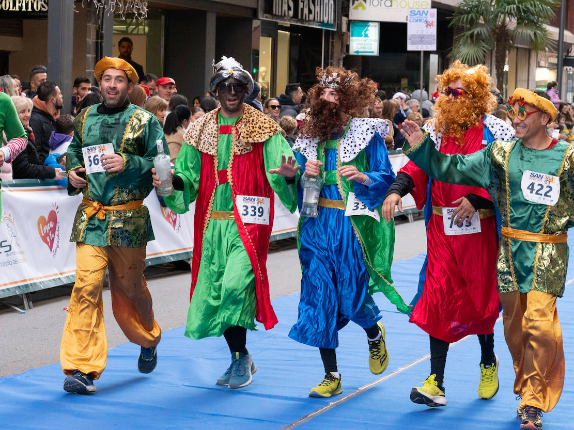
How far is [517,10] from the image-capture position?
168ft

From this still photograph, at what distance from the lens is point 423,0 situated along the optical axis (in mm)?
49472

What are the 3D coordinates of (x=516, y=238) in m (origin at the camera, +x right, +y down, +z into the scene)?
(1.16, 0.12, 9.87)

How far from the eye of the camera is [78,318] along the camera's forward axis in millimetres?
10970

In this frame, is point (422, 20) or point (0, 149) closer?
point (0, 149)

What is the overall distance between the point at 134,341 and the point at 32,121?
5.45 meters

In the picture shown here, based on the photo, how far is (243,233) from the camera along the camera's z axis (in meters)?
11.2

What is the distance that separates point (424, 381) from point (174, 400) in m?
1.44

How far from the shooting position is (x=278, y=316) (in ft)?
51.4

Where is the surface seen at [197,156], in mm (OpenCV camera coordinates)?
(-534, -347, 11546)

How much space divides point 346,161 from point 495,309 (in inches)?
48.1

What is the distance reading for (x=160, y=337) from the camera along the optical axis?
12.0 metres

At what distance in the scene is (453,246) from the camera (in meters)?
10.7

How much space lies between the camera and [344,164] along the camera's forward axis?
11.2 meters

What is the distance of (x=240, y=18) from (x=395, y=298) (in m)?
31.1

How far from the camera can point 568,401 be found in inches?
432

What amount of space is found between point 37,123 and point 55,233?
1.04 meters

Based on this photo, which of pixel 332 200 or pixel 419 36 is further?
pixel 419 36

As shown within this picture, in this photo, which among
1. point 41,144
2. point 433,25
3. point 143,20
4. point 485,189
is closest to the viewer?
point 485,189

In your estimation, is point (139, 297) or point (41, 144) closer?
point (139, 297)

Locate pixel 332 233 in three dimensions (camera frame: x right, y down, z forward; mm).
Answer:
(264, 107, 11165)

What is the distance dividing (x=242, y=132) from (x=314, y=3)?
1410 inches

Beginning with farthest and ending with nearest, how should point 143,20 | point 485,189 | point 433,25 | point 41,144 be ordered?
1. point 143,20
2. point 433,25
3. point 41,144
4. point 485,189
